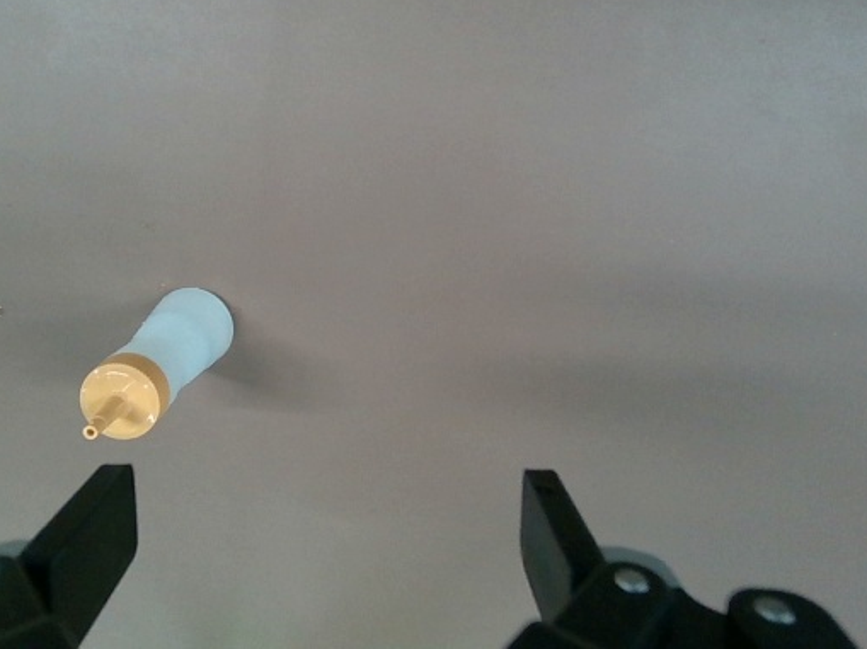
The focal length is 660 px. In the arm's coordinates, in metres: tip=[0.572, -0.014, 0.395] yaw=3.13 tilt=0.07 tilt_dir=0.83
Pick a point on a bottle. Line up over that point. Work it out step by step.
Bottle: at (186, 334)
Going straight down, the gripper lands at: (380, 236)
Gap right in the picture ≈ -0.143 m
Gap up in the picture ≈ -0.062 m
Picture right, in the arm's axes = (cos(yaw), sin(yaw)) = (cos(3.13), sin(3.13)) = (-1.000, 0.012)
Picture up, in the arm's axes = (-sin(yaw), cos(yaw)) = (-0.012, -1.000)
Move = gap right × picture right + gap up × picture up = -0.143 × (-1.000, 0.012) + (-0.062) × (-0.012, -1.000) = (0.144, 0.060) m
Goal = tip + move = (0.572, -0.014) + (0.144, 0.060) = (0.716, 0.046) m
Distance to move = √(0.144² + 0.060²) = 0.156 m
Lined up before the move (within 0.02 m)? 0.156 ≥ 0.02, so no
